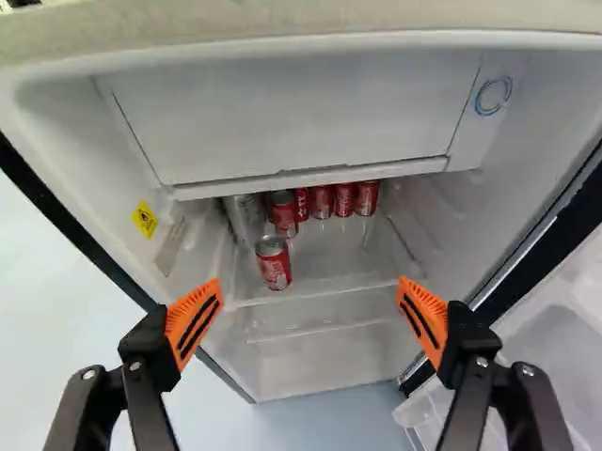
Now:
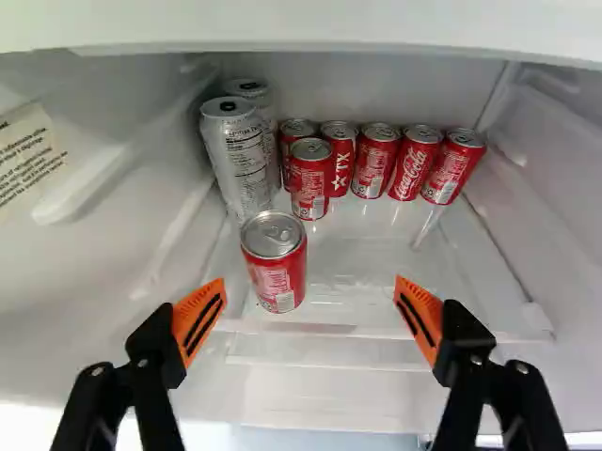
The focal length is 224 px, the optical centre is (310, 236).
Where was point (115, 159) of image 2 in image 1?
[199, 222]
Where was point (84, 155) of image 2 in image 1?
[193, 223]
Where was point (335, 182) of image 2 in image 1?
[300, 213]
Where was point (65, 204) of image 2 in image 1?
[191, 243]
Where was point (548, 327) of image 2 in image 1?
[423, 272]
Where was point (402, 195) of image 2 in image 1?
[342, 214]
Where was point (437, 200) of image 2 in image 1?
[364, 213]
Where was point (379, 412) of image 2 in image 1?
[361, 369]
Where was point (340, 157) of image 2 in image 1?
[299, 198]
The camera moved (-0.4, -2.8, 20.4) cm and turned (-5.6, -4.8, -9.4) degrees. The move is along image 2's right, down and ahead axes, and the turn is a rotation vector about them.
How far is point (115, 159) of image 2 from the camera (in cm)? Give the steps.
Match in image 1: (199, 222)
Lens distortion: small
Corrected for the turn = (199, 222) rotated by (5.6, 4.8, 9.4) degrees = (225, 185)
Disparity in x = 225 - 115 = 110 px
Pixels from centre = 225 - 310 = -85 px
Depth = (focal length × move right - pixels from centre × move ahead) / disparity = (224 × (-0.4) - (-85) × 20.4) / 110 = (-89.6 - (-1734)) / 110 = 1644.4 / 110 = 14.9 cm
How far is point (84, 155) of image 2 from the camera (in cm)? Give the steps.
Match in image 1: (193, 223)
Lens distortion: too large to triangulate
Depth ≈ 12.5 cm
